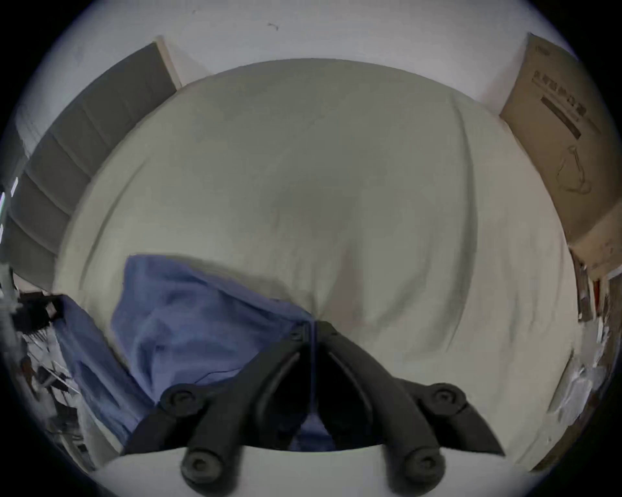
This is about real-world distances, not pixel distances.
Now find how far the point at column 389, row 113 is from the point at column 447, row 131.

10.6 cm

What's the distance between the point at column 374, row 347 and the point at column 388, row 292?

4.1 cm

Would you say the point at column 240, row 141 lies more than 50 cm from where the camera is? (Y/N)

N

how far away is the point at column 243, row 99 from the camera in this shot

27.5 cm

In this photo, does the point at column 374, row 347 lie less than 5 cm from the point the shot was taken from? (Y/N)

N

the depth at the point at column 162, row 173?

20.6 cm

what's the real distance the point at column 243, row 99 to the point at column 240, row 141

18.1 cm

